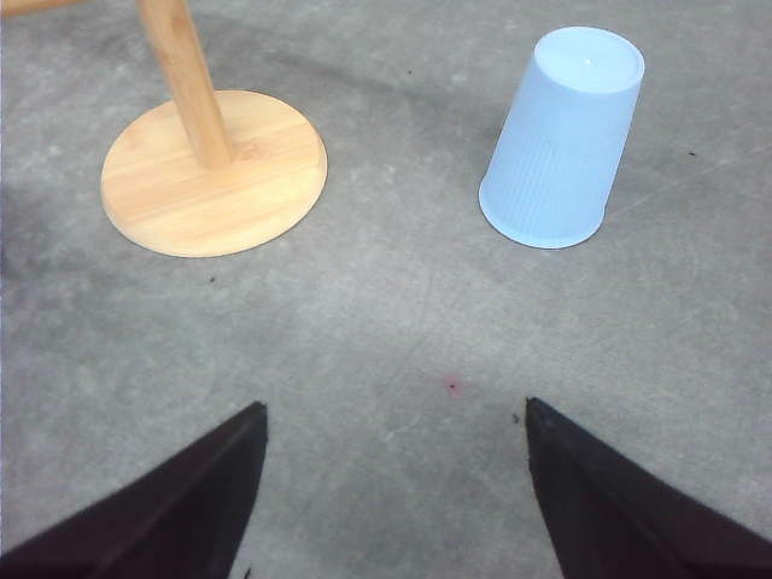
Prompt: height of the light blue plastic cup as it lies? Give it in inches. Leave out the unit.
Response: 4

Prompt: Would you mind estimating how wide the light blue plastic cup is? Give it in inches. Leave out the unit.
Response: 3

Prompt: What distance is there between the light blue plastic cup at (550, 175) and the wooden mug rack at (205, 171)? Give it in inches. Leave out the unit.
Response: 9

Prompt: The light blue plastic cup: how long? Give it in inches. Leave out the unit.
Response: 5

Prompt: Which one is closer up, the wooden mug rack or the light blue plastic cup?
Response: light blue plastic cup

